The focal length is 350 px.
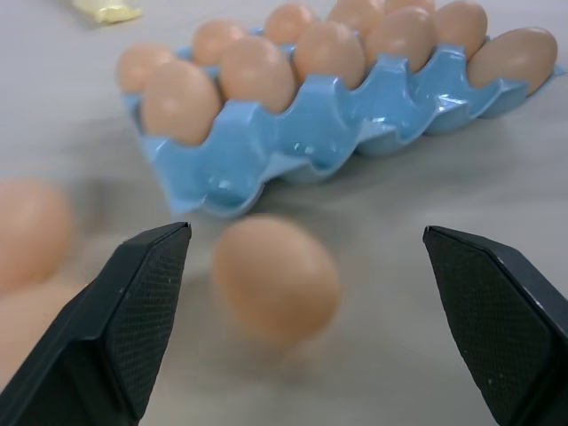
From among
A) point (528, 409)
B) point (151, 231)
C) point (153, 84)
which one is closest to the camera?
point (528, 409)

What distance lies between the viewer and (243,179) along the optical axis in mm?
159

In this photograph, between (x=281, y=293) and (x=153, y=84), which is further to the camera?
(x=153, y=84)

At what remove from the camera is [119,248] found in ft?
0.247

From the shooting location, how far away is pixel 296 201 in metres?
0.170

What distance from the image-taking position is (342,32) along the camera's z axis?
18.2 centimetres

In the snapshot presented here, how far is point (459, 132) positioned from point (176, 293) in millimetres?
185

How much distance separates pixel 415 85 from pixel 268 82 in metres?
0.081

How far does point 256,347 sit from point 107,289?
0.195ft

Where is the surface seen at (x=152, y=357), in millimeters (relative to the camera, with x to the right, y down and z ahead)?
(-28, 30, 73)

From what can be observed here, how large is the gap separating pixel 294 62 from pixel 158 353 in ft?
0.515

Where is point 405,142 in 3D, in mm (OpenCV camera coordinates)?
(60, -36, 172)

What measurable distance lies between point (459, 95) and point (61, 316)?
203mm

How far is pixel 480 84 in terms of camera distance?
0.620 ft

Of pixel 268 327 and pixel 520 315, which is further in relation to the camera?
pixel 268 327

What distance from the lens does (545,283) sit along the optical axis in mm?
67

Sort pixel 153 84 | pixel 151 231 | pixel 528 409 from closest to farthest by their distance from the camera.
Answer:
pixel 528 409 < pixel 151 231 < pixel 153 84

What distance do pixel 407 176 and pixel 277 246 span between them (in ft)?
0.294

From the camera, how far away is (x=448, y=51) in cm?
18.6

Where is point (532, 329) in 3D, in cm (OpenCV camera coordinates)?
(4.4, 2.0, 6.1)

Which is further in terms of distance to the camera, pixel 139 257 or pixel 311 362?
pixel 311 362

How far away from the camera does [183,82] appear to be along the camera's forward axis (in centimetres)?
17.4

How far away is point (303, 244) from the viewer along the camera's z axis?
0.420 feet
